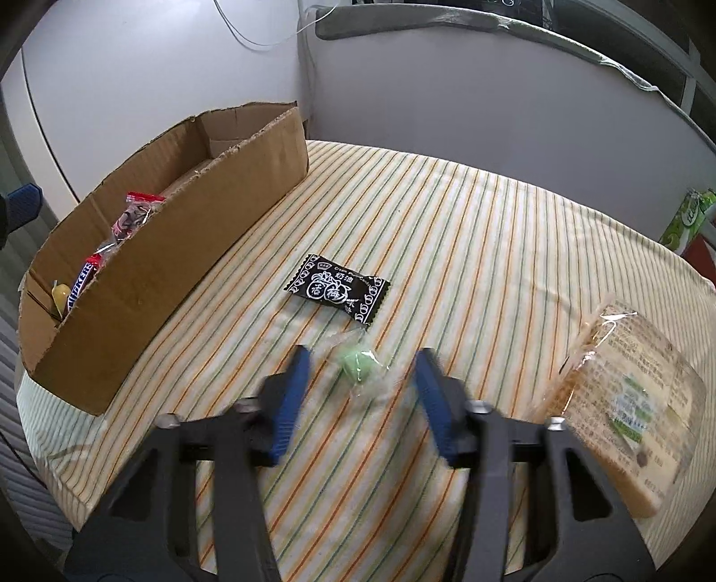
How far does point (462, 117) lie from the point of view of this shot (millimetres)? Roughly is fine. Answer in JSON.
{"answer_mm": 511}

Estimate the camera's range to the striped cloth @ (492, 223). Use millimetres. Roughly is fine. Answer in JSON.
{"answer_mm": 171}

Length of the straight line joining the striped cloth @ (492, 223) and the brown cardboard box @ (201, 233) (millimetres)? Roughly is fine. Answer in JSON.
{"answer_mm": 185}

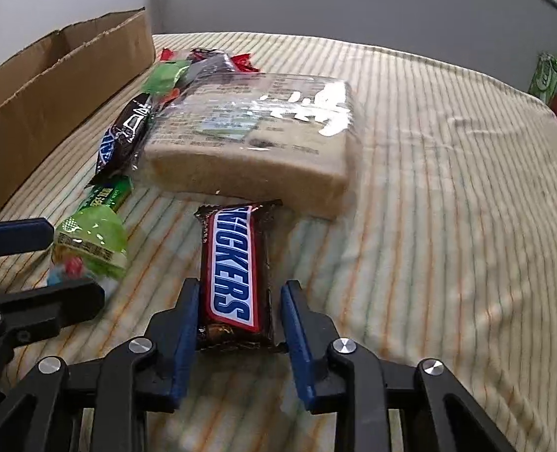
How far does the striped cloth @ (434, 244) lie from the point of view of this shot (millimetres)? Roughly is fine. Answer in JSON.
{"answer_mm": 140}

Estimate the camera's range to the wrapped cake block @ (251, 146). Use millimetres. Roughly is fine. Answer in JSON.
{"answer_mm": 135}

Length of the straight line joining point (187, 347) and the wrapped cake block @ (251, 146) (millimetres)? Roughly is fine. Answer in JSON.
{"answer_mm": 92}

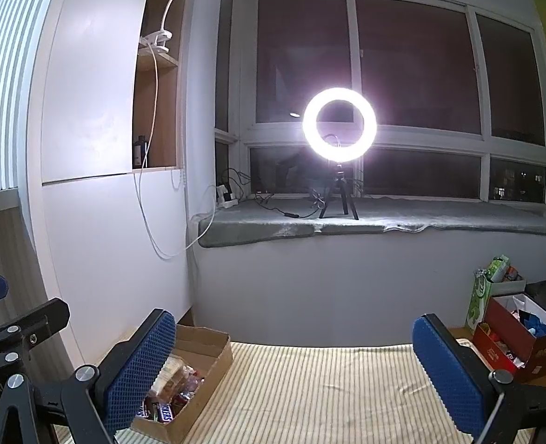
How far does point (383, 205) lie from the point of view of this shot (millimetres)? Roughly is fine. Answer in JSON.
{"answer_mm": 1263}

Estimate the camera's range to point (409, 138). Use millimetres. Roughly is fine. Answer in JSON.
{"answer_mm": 1477}

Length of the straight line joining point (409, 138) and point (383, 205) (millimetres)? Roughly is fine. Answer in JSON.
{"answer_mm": 539}

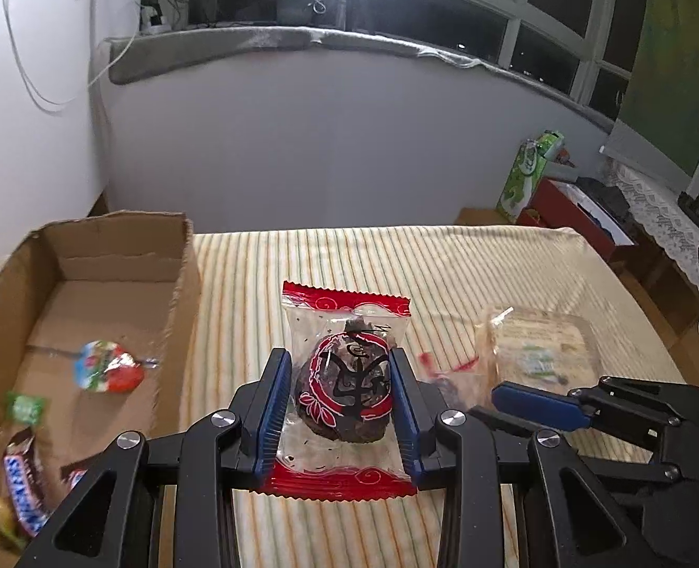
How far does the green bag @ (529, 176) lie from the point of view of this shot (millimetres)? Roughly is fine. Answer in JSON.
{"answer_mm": 784}

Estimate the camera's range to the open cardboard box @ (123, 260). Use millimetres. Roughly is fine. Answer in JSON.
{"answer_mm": 214}

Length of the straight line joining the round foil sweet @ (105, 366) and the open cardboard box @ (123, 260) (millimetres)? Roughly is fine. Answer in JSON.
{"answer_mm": 97}

